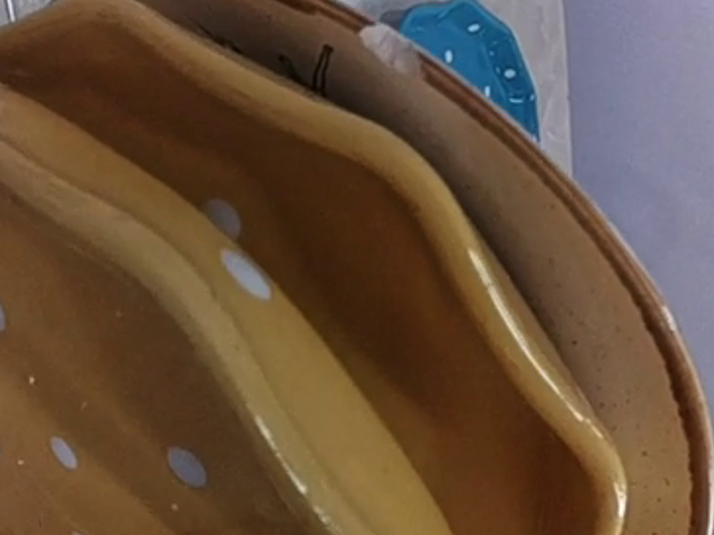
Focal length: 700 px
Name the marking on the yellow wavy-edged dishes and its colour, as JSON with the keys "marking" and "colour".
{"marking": "dots", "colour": "white"}
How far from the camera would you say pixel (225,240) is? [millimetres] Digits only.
80
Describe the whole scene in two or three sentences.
Yellow-brown dishes with wavy edges and pale dots are stacked on a tan, speckled plate with a brown rim. Behind them, at the top, is part of a blue item with white spots. The surface to the right is a plain pale greyish-purple.
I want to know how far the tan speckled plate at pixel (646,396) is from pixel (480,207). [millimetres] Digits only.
35
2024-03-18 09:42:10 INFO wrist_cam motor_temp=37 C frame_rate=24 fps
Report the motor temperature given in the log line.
37 C
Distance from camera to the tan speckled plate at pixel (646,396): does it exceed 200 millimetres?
No.
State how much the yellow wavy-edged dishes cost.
The photo doesn't show what the dishes cost.
